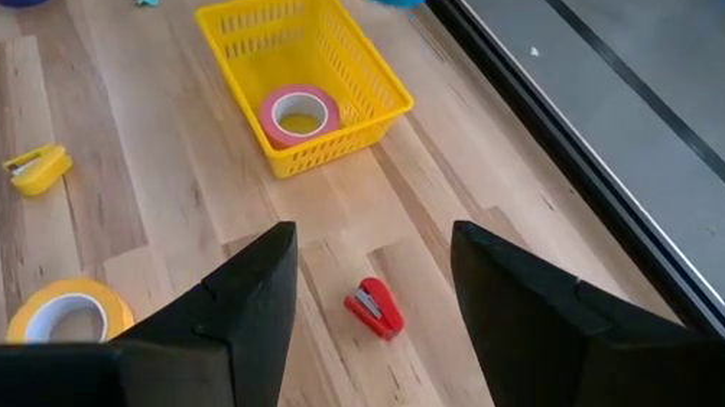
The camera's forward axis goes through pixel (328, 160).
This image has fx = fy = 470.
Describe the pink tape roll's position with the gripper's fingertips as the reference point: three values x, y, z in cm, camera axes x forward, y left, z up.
(26.9, 4.1, 5.5)
